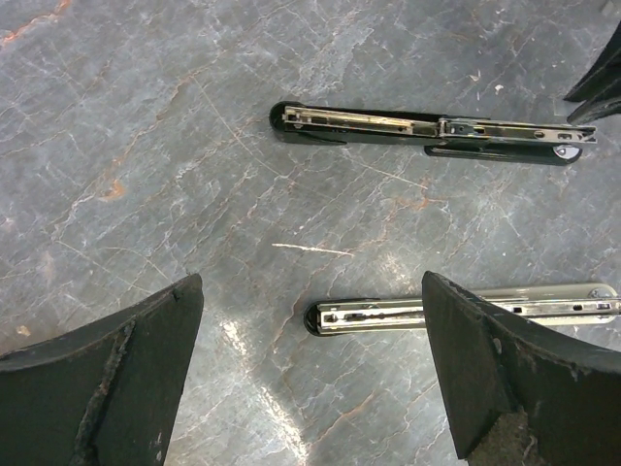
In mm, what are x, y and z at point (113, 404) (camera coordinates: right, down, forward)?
(-45, 38, 84)

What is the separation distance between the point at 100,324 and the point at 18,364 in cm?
2.9

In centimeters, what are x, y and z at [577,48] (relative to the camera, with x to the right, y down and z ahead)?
(25.6, -18.2, 36.8)

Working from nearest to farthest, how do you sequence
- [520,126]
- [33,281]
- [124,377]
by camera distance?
[124,377] → [33,281] → [520,126]

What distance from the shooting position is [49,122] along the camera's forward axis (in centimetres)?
30.2

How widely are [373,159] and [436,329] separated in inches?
8.85

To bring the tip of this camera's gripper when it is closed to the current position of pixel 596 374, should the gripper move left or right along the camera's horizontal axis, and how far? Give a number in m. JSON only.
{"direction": "right", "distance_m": 0.044}

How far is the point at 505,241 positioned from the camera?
34.3 cm

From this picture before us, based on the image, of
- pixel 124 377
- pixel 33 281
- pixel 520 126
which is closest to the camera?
pixel 124 377

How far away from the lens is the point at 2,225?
0.292 meters

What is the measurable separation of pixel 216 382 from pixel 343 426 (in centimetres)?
11.0

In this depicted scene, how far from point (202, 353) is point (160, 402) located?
204 mm

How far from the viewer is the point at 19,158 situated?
0.297 metres

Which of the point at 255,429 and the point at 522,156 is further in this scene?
the point at 522,156

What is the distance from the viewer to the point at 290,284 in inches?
12.43

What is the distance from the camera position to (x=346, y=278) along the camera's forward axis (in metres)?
0.322

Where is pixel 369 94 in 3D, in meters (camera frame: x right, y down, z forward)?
(0.047, -0.124, 0.337)

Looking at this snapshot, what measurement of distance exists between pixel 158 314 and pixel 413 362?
26.5cm

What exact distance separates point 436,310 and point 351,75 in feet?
0.868

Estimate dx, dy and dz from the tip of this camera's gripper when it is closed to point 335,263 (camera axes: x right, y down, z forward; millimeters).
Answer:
(18, 6, 173)

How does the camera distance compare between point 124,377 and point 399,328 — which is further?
point 399,328

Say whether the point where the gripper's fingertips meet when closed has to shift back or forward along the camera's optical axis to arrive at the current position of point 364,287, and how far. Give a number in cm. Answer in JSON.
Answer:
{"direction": "forward", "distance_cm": 17.4}

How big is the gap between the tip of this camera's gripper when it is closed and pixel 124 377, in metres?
0.075

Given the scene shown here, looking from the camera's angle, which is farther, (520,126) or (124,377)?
(520,126)

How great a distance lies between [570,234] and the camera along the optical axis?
35.2 cm

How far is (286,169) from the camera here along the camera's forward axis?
32.3cm

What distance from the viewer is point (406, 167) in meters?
0.336
